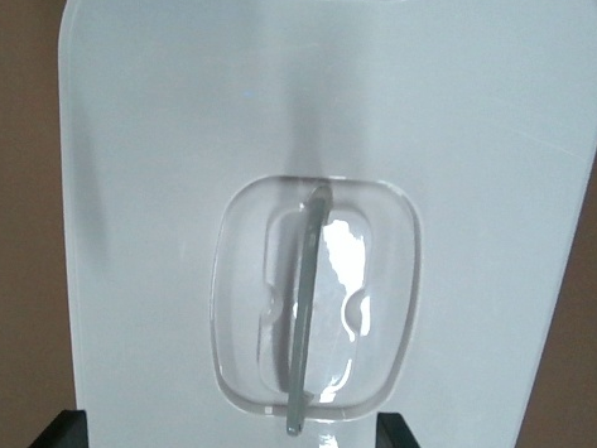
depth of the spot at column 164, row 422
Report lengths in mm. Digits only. 251
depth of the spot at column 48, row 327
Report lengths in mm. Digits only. 387
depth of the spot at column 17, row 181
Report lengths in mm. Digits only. 358
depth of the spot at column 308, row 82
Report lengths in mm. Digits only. 208
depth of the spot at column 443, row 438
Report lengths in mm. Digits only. 265
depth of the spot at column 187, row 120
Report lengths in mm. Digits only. 210
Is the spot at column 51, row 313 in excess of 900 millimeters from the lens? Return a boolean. False
